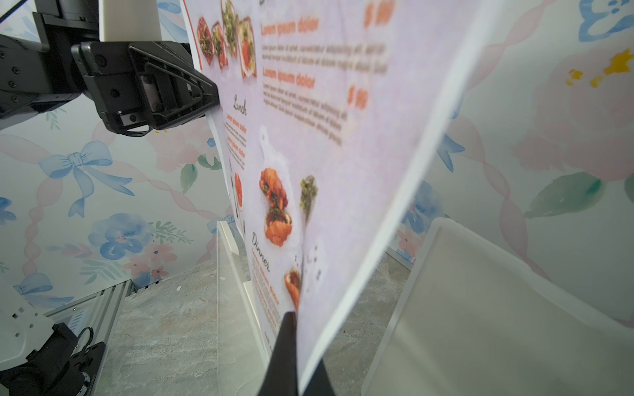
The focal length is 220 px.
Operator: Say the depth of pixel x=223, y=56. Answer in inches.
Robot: 6.2 inches.
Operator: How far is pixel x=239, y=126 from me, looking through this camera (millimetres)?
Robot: 155 millimetres.
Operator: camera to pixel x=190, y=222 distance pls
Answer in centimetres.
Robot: 72.4 centimetres.
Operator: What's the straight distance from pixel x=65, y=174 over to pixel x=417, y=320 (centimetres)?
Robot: 81.3 centimetres.
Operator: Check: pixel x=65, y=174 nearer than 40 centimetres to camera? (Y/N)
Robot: N.
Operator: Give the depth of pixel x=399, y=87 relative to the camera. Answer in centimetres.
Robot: 4.8 centimetres.
